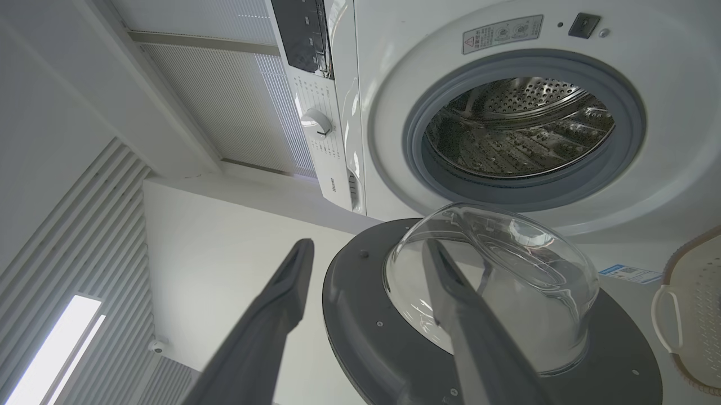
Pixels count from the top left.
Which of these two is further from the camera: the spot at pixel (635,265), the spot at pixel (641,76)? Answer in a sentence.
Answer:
The spot at pixel (635,265), it's more distant.
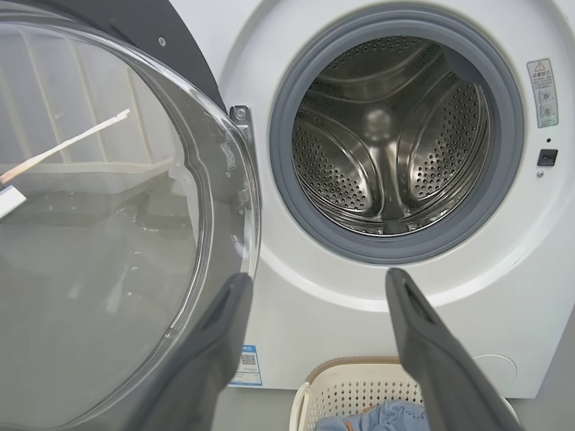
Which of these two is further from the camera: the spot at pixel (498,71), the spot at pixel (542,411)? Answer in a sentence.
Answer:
The spot at pixel (542,411), it's more distant.
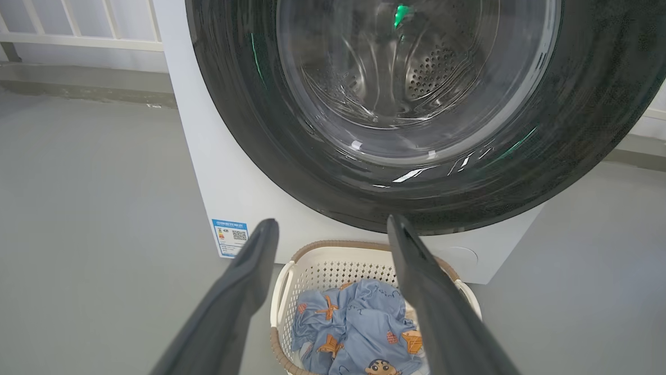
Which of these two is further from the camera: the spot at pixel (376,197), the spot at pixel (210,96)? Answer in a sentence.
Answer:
The spot at pixel (376,197), it's more distant.
